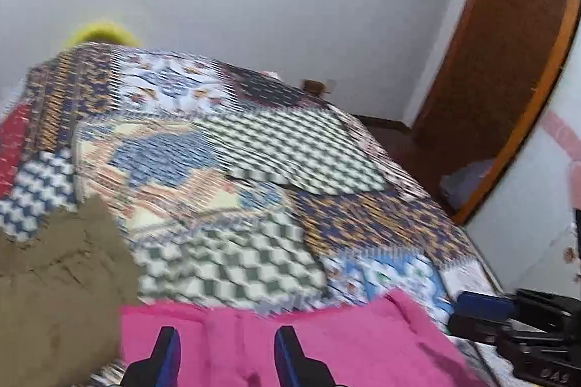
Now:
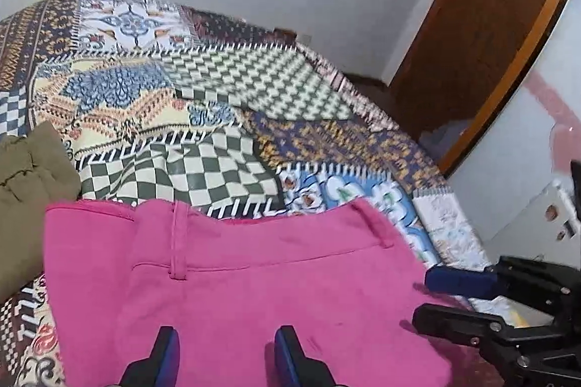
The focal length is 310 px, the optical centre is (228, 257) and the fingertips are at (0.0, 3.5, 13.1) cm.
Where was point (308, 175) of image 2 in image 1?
[351, 262]
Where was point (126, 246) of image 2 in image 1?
[200, 348]
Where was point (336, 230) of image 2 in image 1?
[377, 321]
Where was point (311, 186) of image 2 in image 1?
[353, 274]
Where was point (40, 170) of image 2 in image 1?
[98, 252]
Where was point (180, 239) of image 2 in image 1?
[252, 345]
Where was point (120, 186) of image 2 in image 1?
[183, 280]
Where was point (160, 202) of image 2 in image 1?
[228, 308]
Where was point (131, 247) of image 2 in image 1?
[205, 349]
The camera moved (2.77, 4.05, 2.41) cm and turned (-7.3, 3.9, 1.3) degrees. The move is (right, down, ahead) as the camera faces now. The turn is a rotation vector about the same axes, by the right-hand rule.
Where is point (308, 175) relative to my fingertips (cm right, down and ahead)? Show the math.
Match in image 1: (351, 262)
Lens distortion: too large to triangulate
Depth by eye: about 26.8 cm
Right of the camera: about 7.3 cm
Down from the camera: about -7.5 cm
From the fingertips = (right, down, depth) - fingertips = (7.3, -7.5, 26.8) - (0.0, 3.5, 13.1) = (7.3, -11.0, 13.7) cm
Is that point where the fingertips would close? no
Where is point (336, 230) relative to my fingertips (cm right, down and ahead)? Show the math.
Match in image 1: (377, 321)
Lens distortion: too large to triangulate
Depth by eye: about 21.0 cm
Right of the camera: about 7.7 cm
Down from the camera: about -2.0 cm
From the fingertips = (right, down, depth) - fingertips = (7.7, -2.0, 21.0) - (0.0, 3.5, 13.1) = (7.7, -5.5, 7.9) cm
Is that point where the fingertips would close? no
